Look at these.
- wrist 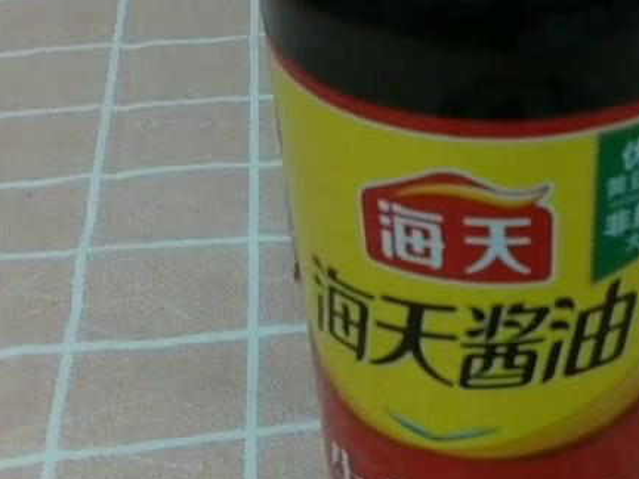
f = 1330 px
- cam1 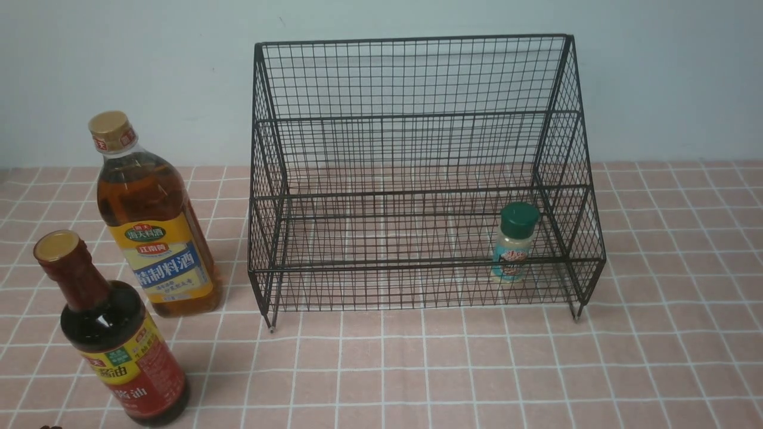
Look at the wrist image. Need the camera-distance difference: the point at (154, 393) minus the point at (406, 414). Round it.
15 centimetres
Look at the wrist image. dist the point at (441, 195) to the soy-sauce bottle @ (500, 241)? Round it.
1 centimetre
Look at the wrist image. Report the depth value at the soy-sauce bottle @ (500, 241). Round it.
17 centimetres
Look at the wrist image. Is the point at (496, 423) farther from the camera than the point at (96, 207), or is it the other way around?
The point at (96, 207)
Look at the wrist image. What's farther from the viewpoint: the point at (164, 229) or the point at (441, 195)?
The point at (164, 229)
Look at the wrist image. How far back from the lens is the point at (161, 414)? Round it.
34 centimetres
